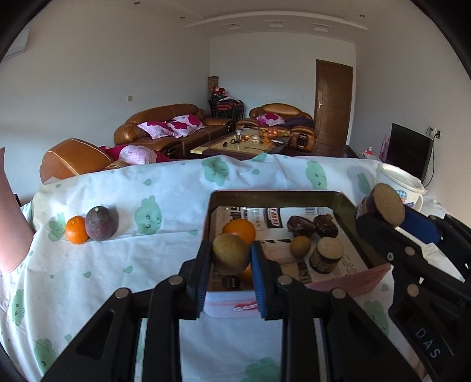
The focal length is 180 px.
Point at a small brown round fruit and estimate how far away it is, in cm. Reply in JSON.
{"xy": [231, 256], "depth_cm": 10.6}
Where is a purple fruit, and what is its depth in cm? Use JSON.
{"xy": [102, 222], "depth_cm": 20.1}
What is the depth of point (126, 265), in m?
0.184
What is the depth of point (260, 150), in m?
1.631
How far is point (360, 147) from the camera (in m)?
2.910
